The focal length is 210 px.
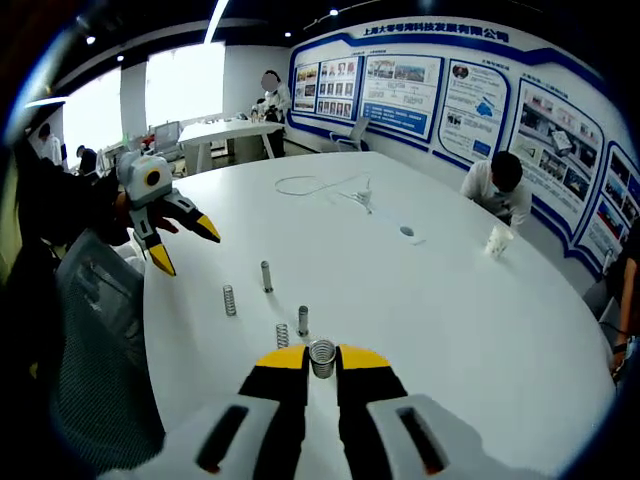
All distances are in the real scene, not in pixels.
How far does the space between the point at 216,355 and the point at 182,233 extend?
32.8cm

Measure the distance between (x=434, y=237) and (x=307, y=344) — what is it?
0.424m

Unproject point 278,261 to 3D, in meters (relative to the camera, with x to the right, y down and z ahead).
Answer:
(-0.084, 0.027, 0.385)

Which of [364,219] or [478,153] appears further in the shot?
[478,153]

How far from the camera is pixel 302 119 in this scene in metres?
3.827

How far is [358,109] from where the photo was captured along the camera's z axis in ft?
8.379

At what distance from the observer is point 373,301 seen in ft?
1.087

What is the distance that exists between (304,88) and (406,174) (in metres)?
3.885

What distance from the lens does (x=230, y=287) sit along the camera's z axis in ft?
1.041

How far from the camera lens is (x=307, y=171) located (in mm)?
781

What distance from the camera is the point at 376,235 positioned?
481 mm

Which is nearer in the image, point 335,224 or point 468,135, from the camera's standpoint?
point 335,224

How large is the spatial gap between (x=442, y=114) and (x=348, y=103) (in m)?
1.582

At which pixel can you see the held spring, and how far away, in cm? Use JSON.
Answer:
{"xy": [322, 351], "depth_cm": 11.6}

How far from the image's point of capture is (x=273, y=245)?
16.49 inches

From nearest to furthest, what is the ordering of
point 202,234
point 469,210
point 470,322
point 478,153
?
point 202,234 → point 470,322 → point 469,210 → point 478,153

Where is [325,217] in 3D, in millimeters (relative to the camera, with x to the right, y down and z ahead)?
(4, -74, 522)

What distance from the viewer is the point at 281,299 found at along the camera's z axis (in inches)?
12.58
